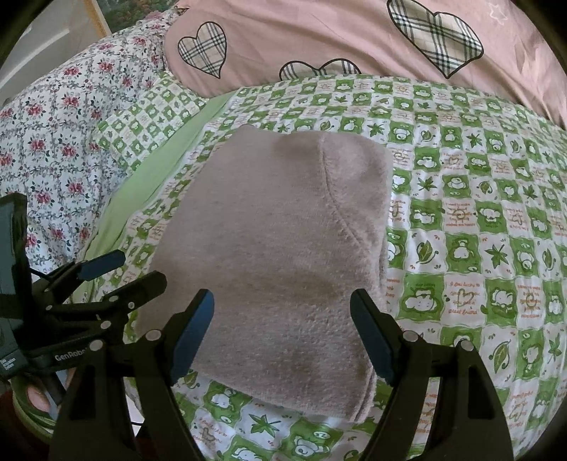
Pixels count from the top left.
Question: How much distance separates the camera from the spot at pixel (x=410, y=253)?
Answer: 17.9 centimeters

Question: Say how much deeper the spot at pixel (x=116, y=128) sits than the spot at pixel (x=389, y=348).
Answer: 39.1 centimeters

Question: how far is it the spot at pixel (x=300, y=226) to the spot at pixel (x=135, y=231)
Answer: 32.1 centimeters

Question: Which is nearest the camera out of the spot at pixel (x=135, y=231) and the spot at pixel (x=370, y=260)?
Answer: The spot at pixel (x=370, y=260)

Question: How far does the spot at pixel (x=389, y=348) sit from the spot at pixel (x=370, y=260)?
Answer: 7.8 centimeters

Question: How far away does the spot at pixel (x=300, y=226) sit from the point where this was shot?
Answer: 16.7 centimeters

